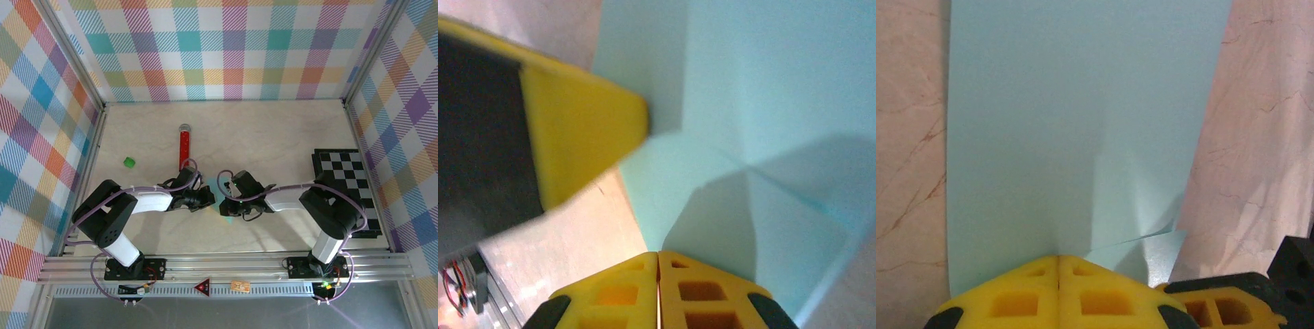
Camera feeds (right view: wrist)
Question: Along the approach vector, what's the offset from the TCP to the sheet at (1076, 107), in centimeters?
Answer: 1.1 centimeters from the fingertips.

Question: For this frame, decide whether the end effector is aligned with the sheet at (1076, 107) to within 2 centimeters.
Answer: No

